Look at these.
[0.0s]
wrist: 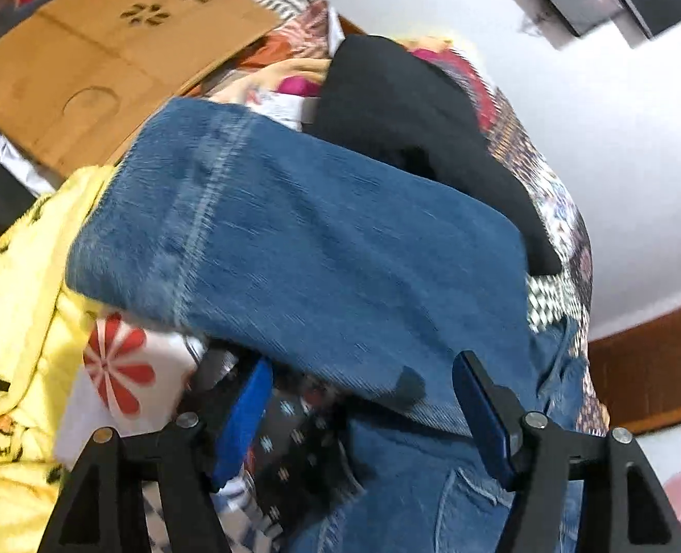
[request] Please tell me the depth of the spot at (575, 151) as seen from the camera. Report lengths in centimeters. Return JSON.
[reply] {"estimate_cm": 108.9}
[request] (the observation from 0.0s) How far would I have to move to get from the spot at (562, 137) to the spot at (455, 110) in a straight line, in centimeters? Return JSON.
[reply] {"estimate_cm": 126.3}
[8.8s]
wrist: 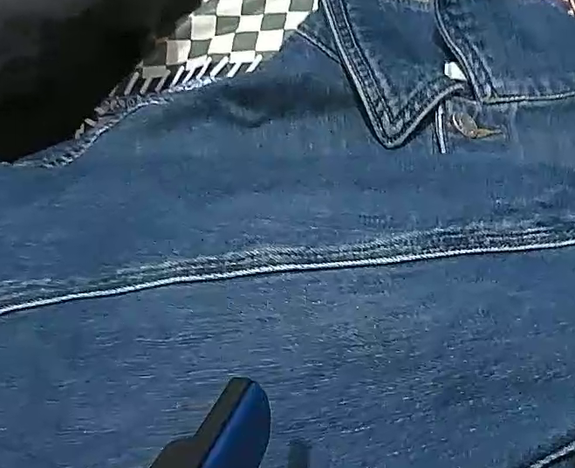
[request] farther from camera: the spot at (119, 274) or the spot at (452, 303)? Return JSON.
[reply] {"estimate": "spot at (119, 274)"}
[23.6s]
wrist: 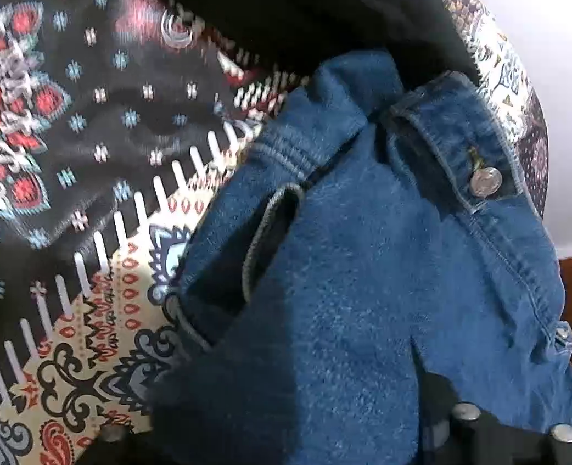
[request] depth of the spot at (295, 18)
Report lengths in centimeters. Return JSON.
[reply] {"estimate_cm": 13.3}
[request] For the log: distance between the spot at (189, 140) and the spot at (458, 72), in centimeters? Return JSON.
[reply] {"estimate_cm": 12.8}
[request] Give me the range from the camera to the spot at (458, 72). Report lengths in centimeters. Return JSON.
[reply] {"estimate_cm": 13.5}
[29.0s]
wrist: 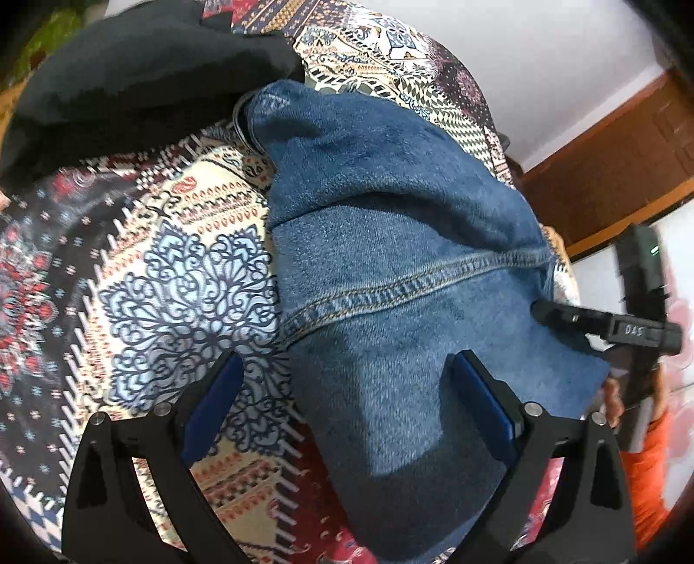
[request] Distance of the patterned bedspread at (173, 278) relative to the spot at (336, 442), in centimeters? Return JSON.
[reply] {"estimate_cm": 11.8}
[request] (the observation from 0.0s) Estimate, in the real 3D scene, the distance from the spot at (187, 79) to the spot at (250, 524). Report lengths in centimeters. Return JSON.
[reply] {"estimate_cm": 41.5}
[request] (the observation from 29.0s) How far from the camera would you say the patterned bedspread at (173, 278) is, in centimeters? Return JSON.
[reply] {"estimate_cm": 12.6}
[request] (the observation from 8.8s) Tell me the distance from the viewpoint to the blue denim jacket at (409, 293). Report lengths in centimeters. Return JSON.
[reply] {"estimate_cm": 19.0}
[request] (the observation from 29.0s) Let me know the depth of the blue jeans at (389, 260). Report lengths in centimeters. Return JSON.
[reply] {"estimate_cm": 11.3}
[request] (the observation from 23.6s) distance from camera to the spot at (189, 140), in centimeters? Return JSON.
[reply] {"estimate_cm": 13.5}
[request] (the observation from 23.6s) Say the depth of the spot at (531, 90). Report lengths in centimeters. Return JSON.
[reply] {"estimate_cm": 49.7}
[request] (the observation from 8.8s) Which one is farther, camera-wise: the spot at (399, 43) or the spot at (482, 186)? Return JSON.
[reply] {"estimate": "spot at (399, 43)"}
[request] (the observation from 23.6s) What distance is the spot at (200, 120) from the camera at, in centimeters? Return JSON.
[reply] {"estimate_cm": 14.1}
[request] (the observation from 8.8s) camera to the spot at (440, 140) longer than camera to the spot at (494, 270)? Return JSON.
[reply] {"estimate": true}
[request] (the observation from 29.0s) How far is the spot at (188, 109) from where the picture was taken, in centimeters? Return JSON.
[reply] {"estimate_cm": 12.3}
